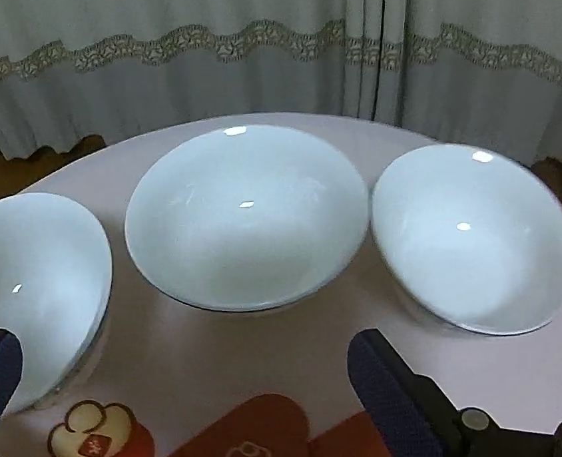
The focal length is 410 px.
Operator: What distance separates pixel (218,80) from the camera?
Robot: 109.8cm
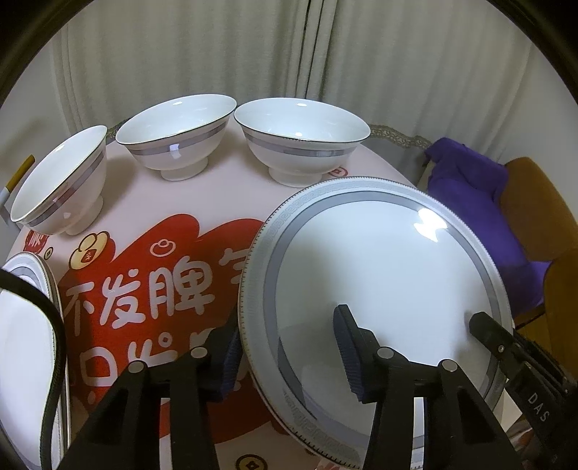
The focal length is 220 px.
Operator: What distance separates pixel (447,124) from the camera?
Robot: 83.4cm
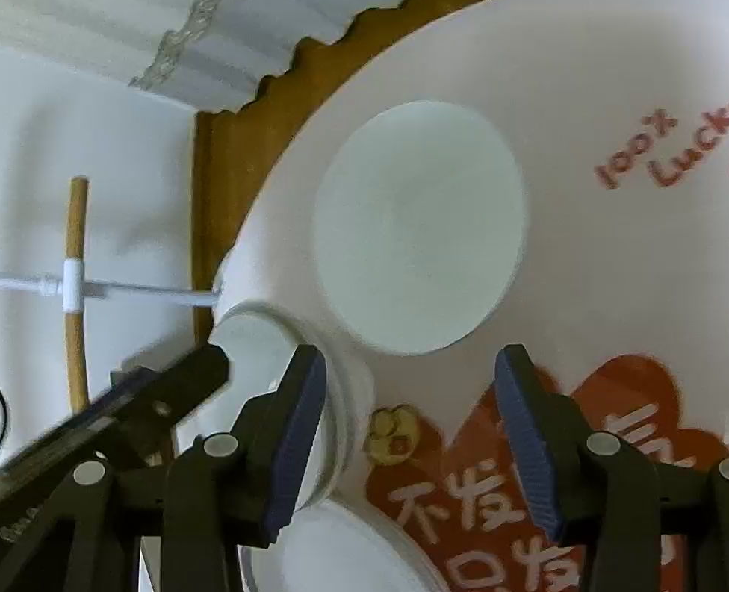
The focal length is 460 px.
Operator: What distance separates pixel (220,103) from the camera?
Robot: 149.2cm
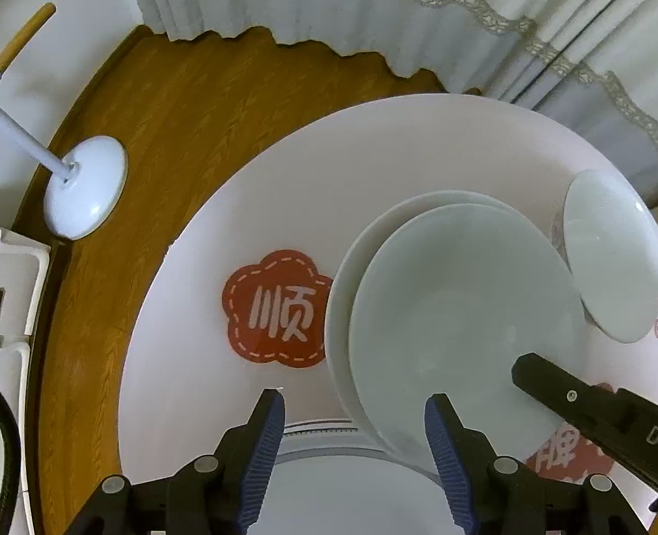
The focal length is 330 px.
Operator: What distance separates pixel (427,64) from the camera?
Robot: 102.0cm
